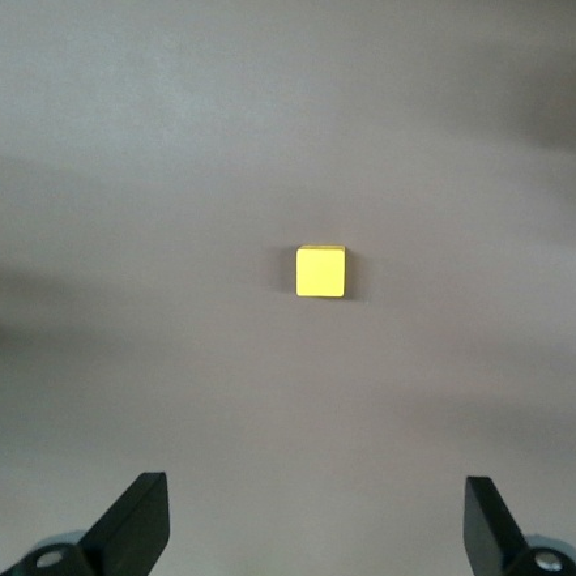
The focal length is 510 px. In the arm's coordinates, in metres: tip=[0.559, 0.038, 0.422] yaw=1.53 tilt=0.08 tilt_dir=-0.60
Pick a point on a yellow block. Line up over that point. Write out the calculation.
Yellow block: at (320, 264)
Where the gripper would land: (356, 290)
Offset right in the image ≈ -0.035 m
Offset up in the image ≈ 0.036 m
Image right, in the arm's axes = (cos(yaw), sin(yaw)) = (cos(1.53), sin(1.53)) = (0.041, 0.999)
Image up, in the arm's axes = (-sin(yaw), cos(yaw)) = (-0.999, 0.041)
Move = offset right · image right + offset up · image up = -0.035 · (0.041, 0.999) + 0.036 · (-0.999, 0.041) = (-0.037, -0.033) m
Target = tip + move = (0.559, 0.038) + (-0.037, -0.033) = (0.522, 0.005) m
Distance to move = √((-0.037)² + (-0.033)²) = 0.050 m
Lined up before the move (within 0.02 m)? 0.050 ≥ 0.02, so no
